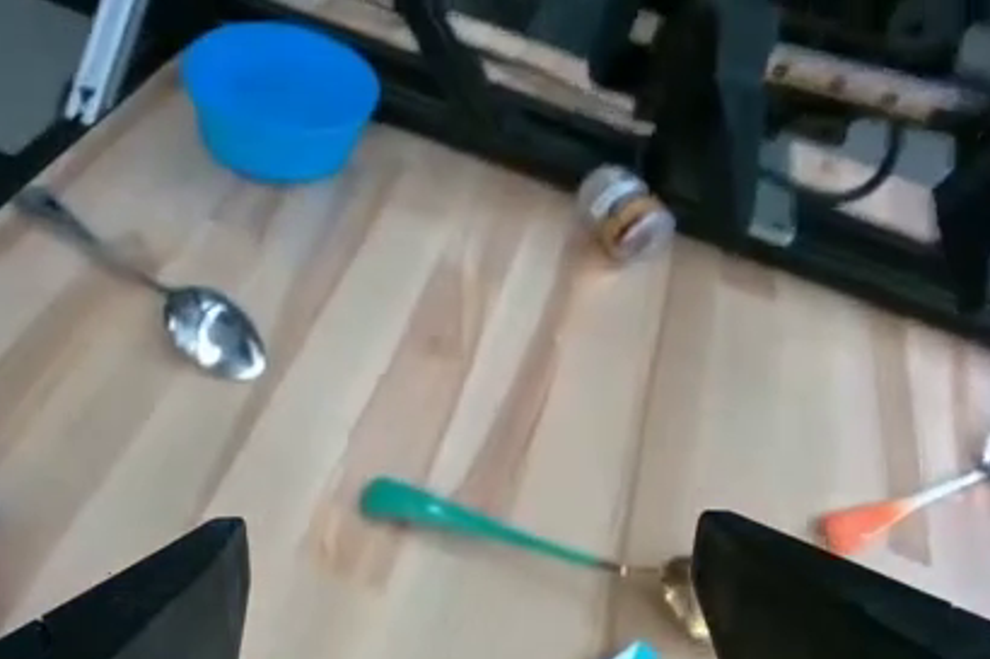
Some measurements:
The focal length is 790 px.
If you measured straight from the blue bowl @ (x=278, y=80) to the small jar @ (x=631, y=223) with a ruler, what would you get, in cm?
24.4 centimeters
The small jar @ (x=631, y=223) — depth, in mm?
484 millimeters
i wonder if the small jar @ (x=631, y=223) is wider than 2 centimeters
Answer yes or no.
Yes
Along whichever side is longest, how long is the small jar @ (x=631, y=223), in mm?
61 millimeters
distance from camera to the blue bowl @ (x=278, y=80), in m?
0.511 meters
